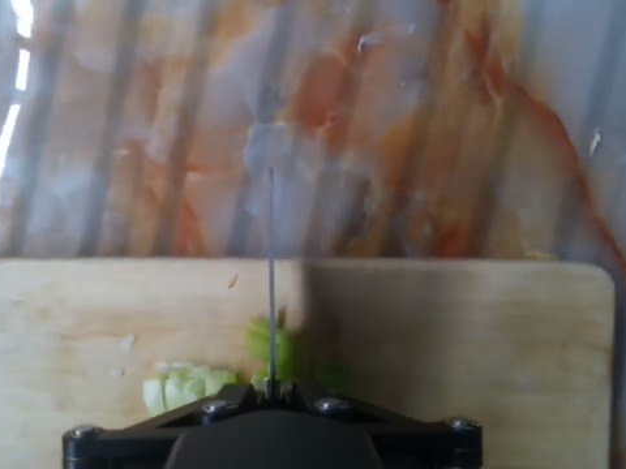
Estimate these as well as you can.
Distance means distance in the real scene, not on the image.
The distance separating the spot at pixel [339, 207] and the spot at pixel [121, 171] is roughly 11.8 cm.
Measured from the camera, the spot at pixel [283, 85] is 30.3 cm away.
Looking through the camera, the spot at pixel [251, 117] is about 30.5 cm away.
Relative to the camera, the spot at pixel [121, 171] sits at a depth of 31.1 cm.
